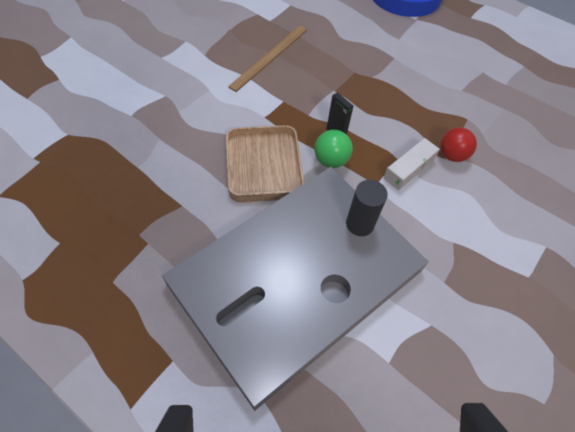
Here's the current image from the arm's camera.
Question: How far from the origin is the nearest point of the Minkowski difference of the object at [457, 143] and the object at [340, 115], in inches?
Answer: About 4.3 inches.

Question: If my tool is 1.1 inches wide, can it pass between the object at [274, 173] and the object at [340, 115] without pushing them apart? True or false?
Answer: True.

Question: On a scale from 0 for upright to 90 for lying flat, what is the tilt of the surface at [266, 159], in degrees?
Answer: About 90 deg.

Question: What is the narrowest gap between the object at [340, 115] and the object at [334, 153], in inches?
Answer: About 0.4 inches.

